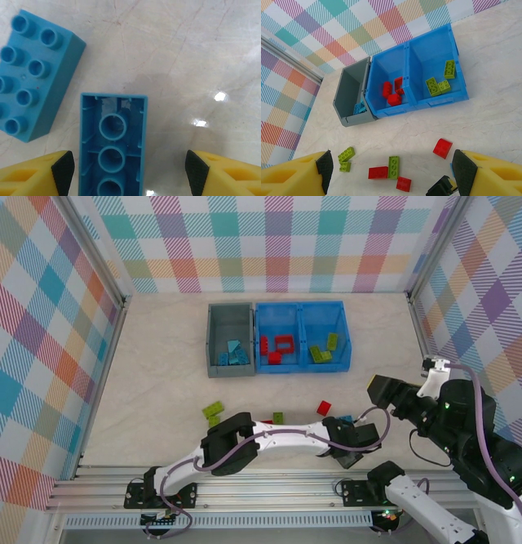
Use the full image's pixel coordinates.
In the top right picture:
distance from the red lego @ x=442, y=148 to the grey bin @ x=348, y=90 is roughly 0.455 meters
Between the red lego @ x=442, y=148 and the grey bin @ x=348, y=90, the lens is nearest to the red lego.
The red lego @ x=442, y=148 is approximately 0.036 meters in width.
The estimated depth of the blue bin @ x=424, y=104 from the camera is 0.476 meters.
